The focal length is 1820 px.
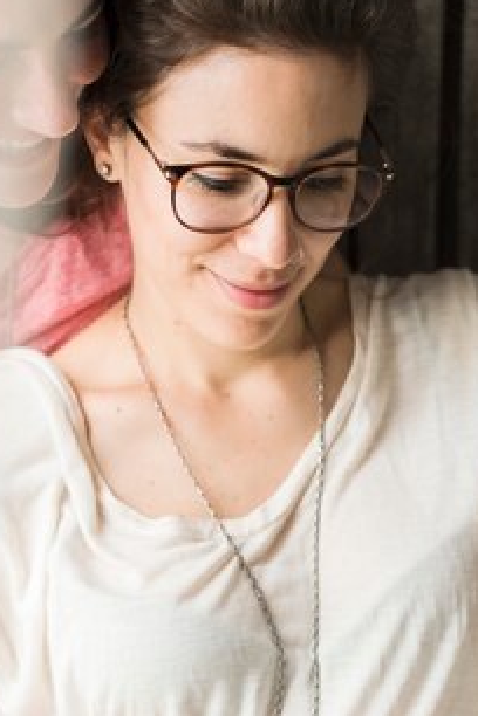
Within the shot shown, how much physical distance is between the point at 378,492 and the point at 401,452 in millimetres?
36

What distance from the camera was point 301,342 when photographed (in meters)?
1.29

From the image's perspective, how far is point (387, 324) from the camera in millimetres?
1308

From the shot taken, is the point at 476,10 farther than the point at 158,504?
Yes

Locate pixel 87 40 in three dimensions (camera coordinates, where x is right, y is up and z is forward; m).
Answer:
(-0.09, 0.19, 1.14)

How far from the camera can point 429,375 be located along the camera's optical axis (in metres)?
1.28

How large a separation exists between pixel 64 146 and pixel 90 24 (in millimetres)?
98

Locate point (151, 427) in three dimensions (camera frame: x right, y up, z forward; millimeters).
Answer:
(-59, -47, 1227)

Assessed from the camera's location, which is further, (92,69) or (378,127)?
(378,127)

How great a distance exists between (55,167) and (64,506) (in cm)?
22

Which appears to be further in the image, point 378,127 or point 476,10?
point 476,10

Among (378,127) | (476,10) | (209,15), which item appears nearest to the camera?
(209,15)

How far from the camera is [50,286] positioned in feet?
4.24

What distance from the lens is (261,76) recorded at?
3.66 feet

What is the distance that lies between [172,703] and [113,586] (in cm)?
8

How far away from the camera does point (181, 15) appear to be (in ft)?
3.70

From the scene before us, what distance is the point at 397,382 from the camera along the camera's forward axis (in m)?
1.28

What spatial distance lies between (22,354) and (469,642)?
14.1 inches

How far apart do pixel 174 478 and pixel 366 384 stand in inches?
6.0

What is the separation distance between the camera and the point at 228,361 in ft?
4.14

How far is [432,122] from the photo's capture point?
1679mm

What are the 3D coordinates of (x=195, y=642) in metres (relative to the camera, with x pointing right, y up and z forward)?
(-0.03, -0.18, 1.16)

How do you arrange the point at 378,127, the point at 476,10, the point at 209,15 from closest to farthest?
the point at 209,15
the point at 378,127
the point at 476,10
